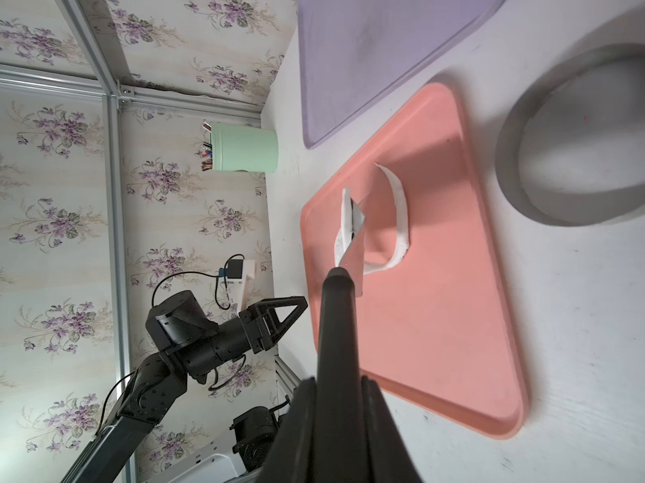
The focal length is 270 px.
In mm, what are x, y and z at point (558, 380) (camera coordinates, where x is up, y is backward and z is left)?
(-82, -165, -149)

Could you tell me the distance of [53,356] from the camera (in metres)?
0.67

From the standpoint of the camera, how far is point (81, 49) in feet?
2.07

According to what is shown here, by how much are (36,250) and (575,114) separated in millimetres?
980

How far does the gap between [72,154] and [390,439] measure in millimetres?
945

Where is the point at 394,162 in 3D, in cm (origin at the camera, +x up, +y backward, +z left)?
(8.0, -29.2, -7.9)

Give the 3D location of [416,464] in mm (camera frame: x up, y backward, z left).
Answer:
(-225, -291, -102)

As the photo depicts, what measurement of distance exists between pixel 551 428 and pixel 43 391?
3.154 feet

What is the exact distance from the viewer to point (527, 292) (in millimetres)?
178

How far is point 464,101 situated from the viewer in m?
0.21

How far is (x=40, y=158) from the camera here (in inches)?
26.94

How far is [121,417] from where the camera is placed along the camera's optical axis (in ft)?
1.31

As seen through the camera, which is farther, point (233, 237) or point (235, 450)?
point (233, 237)

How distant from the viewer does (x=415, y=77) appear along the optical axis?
0.26m

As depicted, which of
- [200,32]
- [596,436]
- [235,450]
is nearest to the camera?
[596,436]

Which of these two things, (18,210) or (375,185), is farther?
(18,210)

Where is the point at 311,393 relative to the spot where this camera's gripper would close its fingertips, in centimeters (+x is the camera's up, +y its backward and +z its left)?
(0.6, 1.1, 0.8)

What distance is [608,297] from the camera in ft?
0.46

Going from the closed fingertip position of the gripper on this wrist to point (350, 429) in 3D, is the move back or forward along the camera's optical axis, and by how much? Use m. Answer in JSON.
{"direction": "back", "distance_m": 0.027}

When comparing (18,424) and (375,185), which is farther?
(18,424)

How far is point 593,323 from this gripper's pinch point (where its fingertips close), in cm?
15.8

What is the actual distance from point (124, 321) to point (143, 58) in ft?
2.00

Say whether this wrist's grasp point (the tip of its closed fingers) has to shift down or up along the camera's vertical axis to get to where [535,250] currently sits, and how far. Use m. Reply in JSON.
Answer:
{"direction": "up", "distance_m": 0.045}

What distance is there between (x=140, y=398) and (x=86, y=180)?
23.07 inches

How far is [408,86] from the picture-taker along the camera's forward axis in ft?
0.88

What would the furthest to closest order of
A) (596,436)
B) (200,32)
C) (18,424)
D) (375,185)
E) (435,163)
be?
(18,424) > (200,32) > (375,185) > (435,163) > (596,436)

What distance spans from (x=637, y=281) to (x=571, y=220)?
0.04 meters
